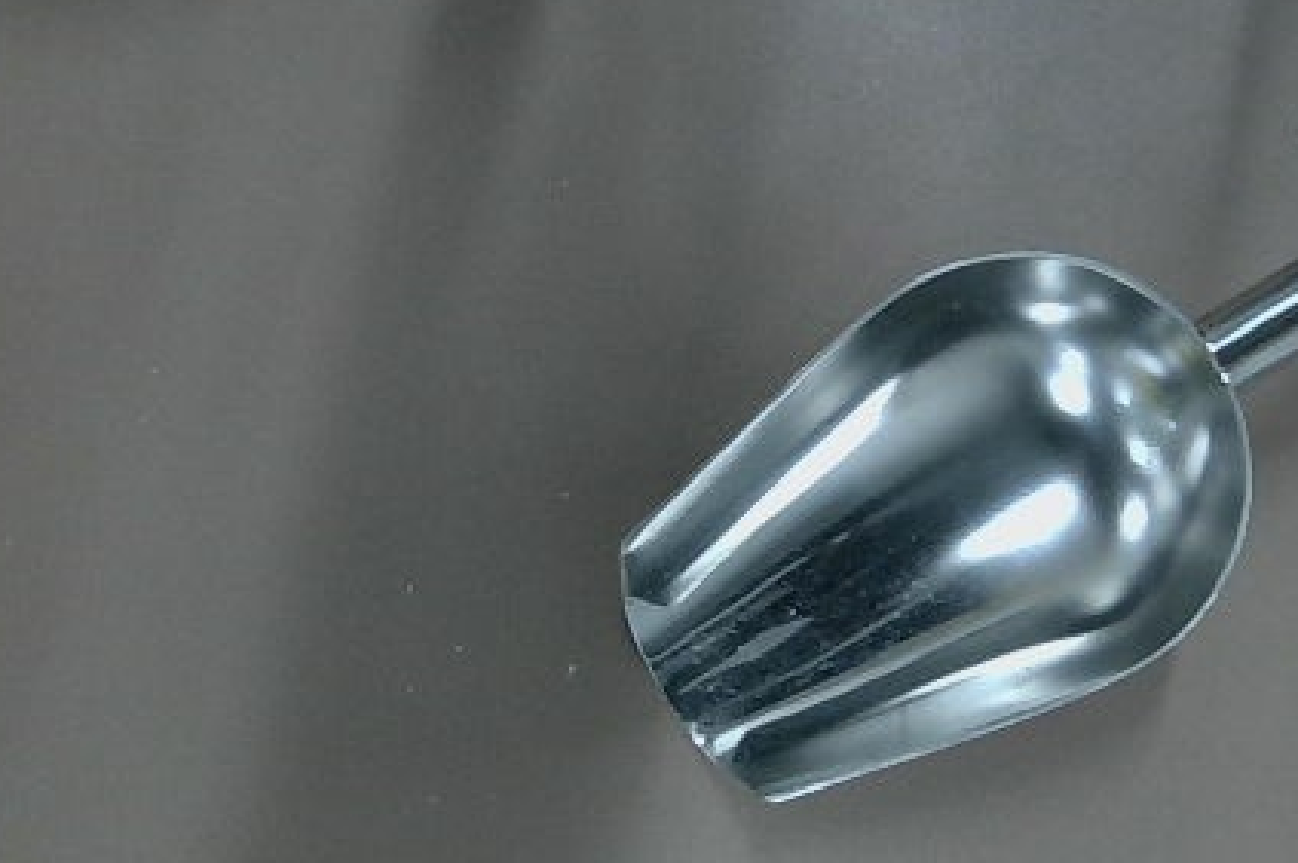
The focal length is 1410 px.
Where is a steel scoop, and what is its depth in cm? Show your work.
Location: (984, 506)
Edges: (1044, 255), (1230, 564)
Size in pixels = sqrt((1230 - 1044)^2 + (564 - 255)^2) = 361 px
Actual size: about 7.8 cm
Distance = focal length * actual size / size in pixels = 1410 * 7.8 / 361 = 30.5 cm
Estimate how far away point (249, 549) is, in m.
0.342
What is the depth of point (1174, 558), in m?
0.309
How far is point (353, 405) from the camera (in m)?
0.344
